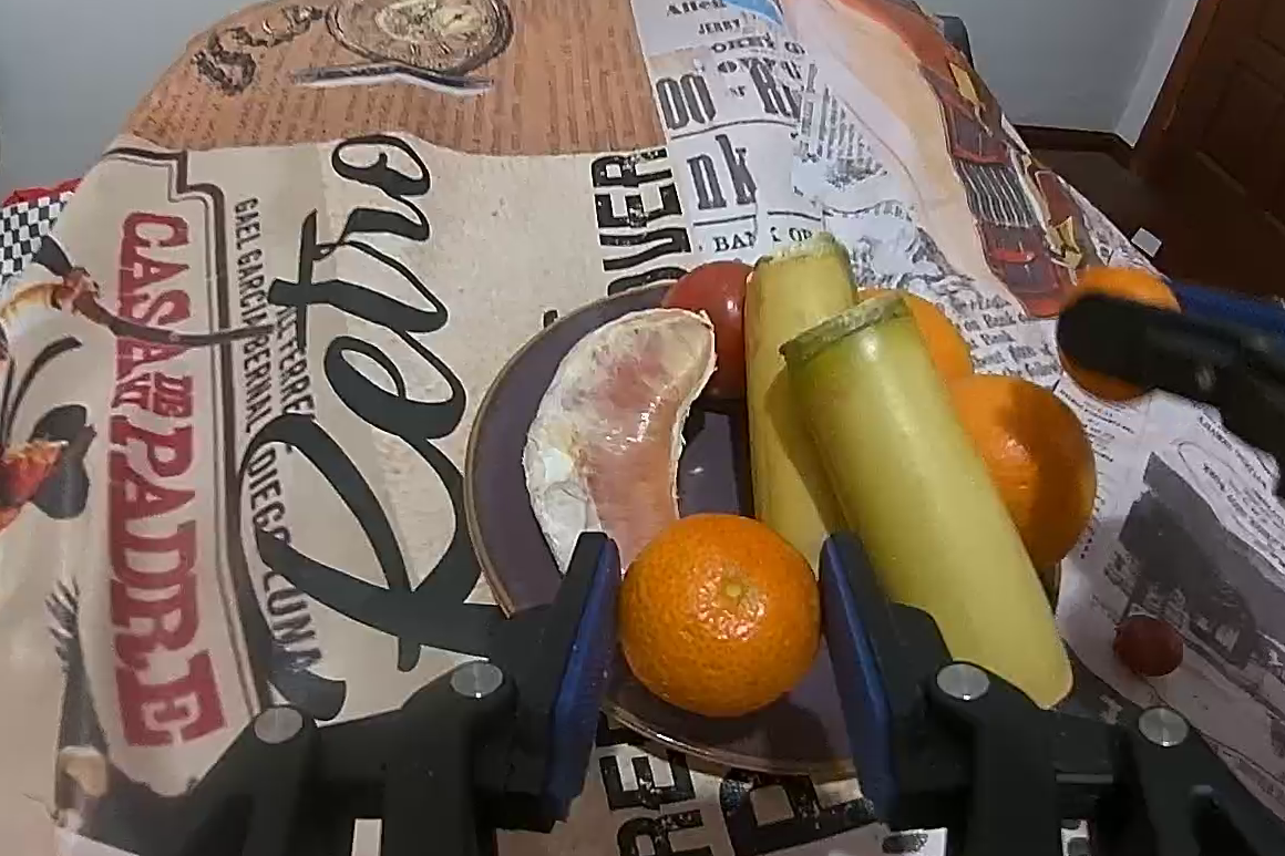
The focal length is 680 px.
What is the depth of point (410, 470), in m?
0.20
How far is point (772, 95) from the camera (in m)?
0.38
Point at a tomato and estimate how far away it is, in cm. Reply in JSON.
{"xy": [712, 291], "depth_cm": 23.1}
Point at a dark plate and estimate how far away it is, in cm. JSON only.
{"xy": [799, 736], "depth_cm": 15.0}
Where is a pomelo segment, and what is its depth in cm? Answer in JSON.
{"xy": [608, 431], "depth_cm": 19.3}
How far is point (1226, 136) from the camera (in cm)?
150.0
